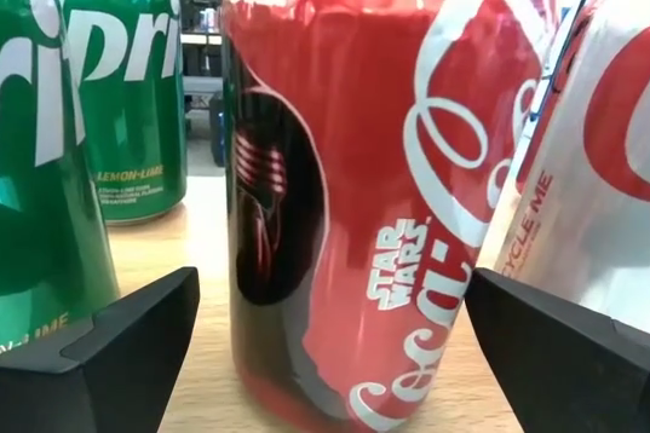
In which vertical direction within the image would the gripper move toward the green Sprite can at (x=5, y=269)?
A: up B: down
A
The green Sprite can at (x=5, y=269) is fixed in place; which horizontal direction should the red Coca-Cola can at (x=381, y=86) be shifted to reach it?
A: left B: right
A
I need the image direction: is the red Coca-Cola can at (x=381, y=86) up or down from the green Sprite can at (x=5, y=269) in this shot?
A: down B: up
B
